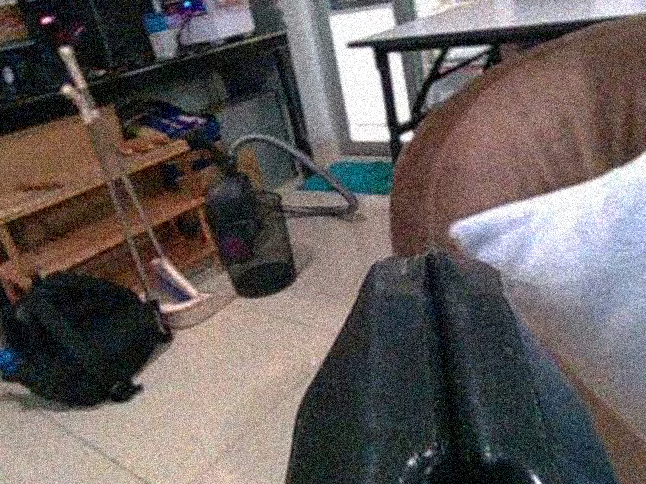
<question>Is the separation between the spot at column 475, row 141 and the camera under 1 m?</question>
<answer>yes</answer>
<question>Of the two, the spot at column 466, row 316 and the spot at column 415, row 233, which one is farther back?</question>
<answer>the spot at column 415, row 233</answer>
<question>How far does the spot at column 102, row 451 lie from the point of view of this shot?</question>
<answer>1.240 m</answer>
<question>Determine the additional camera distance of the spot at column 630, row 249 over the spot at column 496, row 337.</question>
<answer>0.151 m</answer>
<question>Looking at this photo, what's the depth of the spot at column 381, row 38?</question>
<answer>1.185 m</answer>
